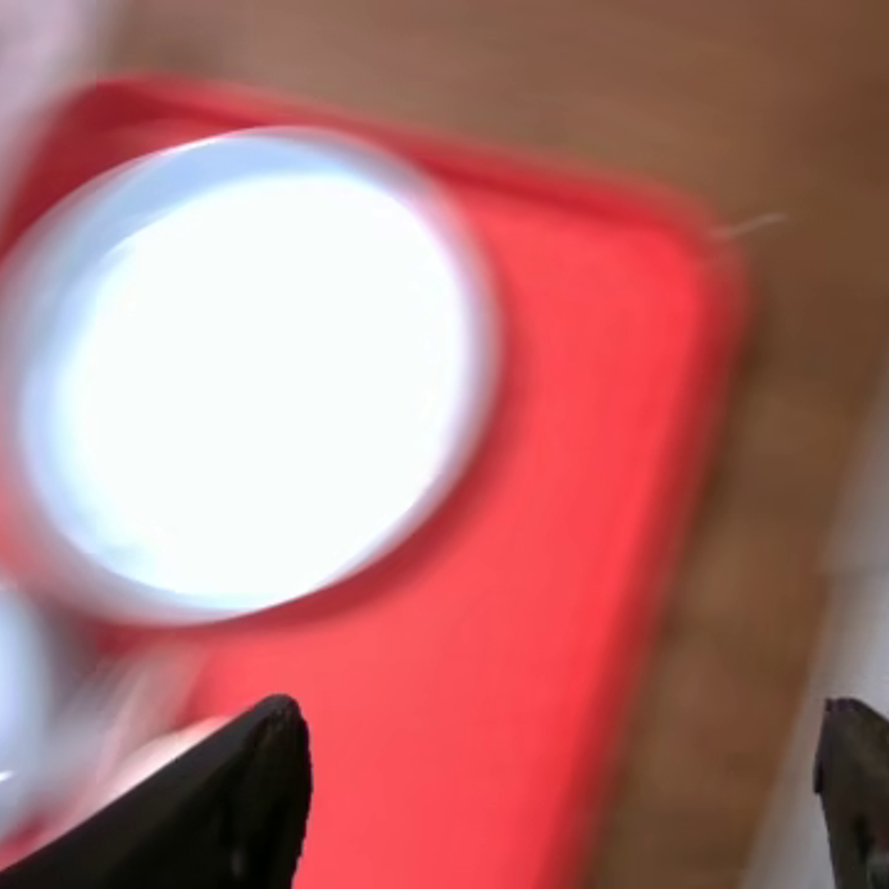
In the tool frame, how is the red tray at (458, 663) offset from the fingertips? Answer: left by 3.8 cm, down by 11.7 cm, forward by 15.3 cm
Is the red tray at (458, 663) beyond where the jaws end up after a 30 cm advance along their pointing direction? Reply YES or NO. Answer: NO
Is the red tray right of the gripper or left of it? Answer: left
